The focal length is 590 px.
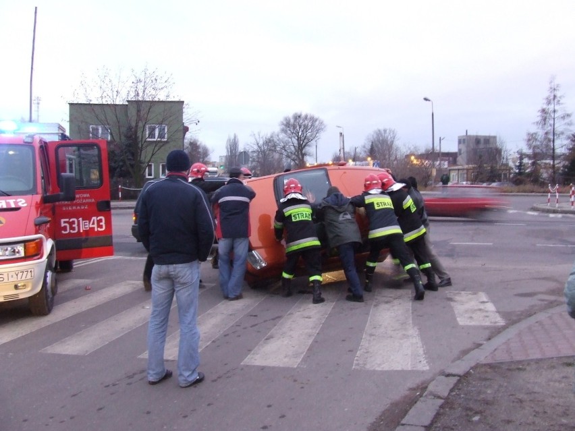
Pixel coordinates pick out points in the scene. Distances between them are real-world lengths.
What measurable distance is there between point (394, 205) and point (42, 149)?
5.08 metres

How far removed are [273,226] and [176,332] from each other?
241cm

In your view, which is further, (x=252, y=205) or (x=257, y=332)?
(x=252, y=205)

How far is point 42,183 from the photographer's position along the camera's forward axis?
789cm

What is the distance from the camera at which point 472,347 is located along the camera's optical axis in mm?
5863

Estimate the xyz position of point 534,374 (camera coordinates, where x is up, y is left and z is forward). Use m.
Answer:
(-1.33, -2.07, 4.89)

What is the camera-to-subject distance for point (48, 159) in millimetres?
8641

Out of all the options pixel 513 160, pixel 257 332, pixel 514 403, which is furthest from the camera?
pixel 513 160

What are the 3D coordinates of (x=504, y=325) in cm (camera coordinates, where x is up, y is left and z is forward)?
(-125, -246, 664)

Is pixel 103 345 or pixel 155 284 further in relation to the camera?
pixel 103 345

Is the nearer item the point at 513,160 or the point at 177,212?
the point at 177,212

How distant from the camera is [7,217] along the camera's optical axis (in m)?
6.89

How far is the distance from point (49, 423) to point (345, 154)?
68.6 meters

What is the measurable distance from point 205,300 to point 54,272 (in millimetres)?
2136

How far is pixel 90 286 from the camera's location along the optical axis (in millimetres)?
9656

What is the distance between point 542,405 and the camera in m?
4.29

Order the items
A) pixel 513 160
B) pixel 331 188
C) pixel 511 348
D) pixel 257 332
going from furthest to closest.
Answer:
pixel 513 160 → pixel 331 188 → pixel 257 332 → pixel 511 348

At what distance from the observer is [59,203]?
8.85 metres

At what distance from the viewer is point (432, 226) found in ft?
60.5

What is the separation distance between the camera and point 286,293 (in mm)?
8445

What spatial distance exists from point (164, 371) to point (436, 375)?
2.37 meters

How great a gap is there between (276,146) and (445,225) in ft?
183

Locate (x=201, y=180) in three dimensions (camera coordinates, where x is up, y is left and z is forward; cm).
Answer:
(55, 135, 923)
